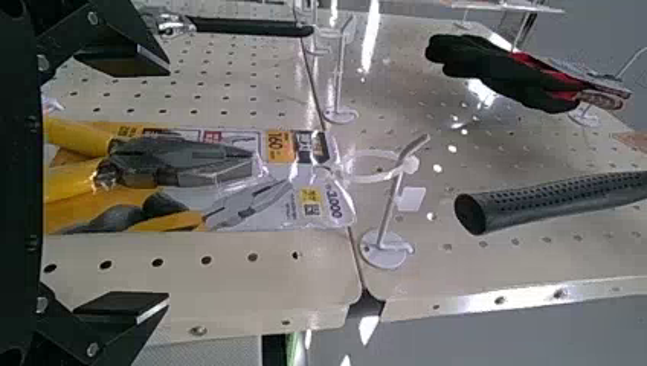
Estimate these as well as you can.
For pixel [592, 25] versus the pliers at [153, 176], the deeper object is pixel [592, 25].
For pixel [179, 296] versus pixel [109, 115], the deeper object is pixel [109, 115].
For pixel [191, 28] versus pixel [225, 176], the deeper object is pixel [191, 28].
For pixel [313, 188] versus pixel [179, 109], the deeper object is pixel [179, 109].
